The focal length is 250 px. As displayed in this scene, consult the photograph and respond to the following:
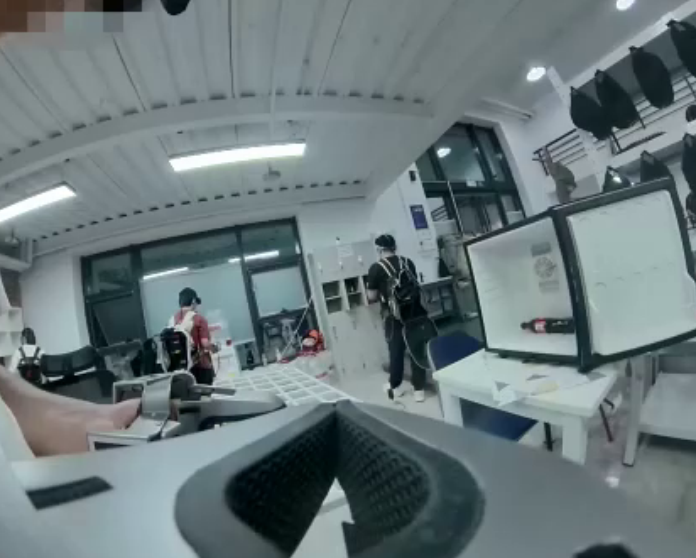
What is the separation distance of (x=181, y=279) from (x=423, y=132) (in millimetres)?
3747

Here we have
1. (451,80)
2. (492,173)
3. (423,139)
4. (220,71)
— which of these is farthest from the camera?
(492,173)

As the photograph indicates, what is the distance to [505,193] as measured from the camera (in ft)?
16.166

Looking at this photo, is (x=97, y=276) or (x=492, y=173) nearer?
(x=97, y=276)

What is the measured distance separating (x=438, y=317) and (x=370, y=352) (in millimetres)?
1261

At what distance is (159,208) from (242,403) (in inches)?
157.02

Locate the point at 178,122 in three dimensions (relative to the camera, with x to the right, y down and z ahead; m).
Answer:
(-1.288, -1.205, 1.552)

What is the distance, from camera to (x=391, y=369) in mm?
2449

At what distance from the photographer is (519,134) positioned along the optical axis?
471.4 centimetres

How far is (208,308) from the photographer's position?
3395 mm

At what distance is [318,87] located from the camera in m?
1.844

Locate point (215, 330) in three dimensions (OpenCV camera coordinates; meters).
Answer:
(-1.675, 0.657, 2.979)

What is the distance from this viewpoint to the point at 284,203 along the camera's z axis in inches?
141.13

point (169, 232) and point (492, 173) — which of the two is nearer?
point (169, 232)

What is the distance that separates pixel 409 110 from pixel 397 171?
1.049 meters

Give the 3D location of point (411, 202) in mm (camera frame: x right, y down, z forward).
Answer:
(1092, -1317, 4252)

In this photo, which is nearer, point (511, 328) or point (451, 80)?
point (511, 328)

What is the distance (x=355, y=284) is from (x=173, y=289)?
2664mm

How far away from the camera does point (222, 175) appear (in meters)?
2.765

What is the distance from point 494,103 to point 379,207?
10.191 feet

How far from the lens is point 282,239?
3.825 m

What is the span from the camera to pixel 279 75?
161.1 centimetres

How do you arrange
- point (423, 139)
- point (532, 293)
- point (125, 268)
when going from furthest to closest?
1. point (125, 268)
2. point (423, 139)
3. point (532, 293)
